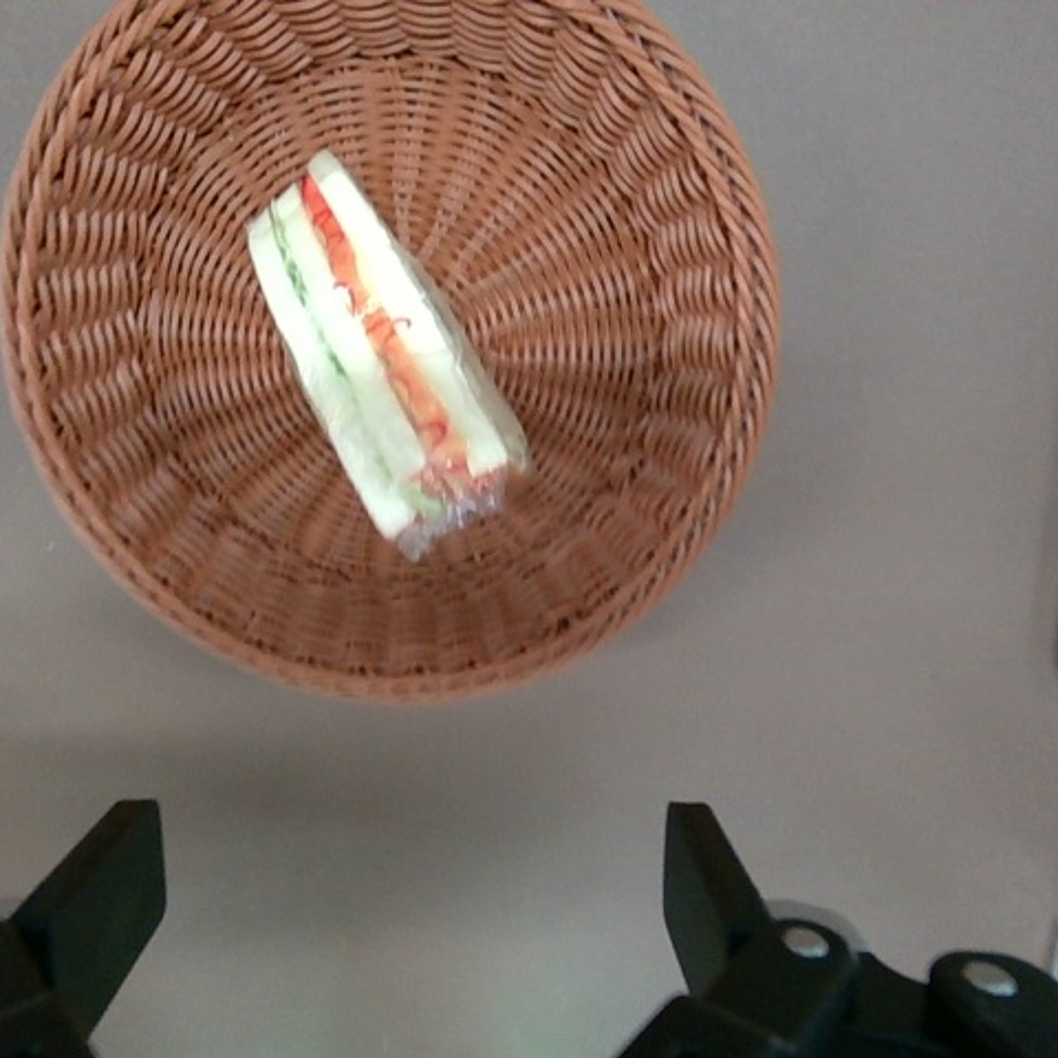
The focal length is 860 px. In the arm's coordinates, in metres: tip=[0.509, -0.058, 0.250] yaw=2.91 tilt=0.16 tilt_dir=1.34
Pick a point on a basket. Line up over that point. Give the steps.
Basket: pixel (545, 148)
Spot straight below the gripper: (454, 483)
Gap right in the image ≈ 0.039 m
Gap up in the image ≈ 0.140 m
Image right, in the arm's axes = (cos(yaw), sin(yaw)) = (cos(2.91), sin(2.91)) = (-0.973, 0.230)
Image up, in the arm's axes = (-sin(yaw), cos(yaw)) = (-0.230, -0.973)
Move = gap right · image right + gap up · image up = 0.039 · (-0.973, 0.230) + 0.140 · (-0.230, -0.973) = (-0.070, -0.127) m
Goal = tip + move = (0.509, -0.058) + (-0.070, -0.127) = (0.439, -0.185) m
Distance to move = √((-0.070)² + (-0.127)²) = 0.145 m
Lined up before moving (within 0.02 m)? 0.145 ≥ 0.02, so no
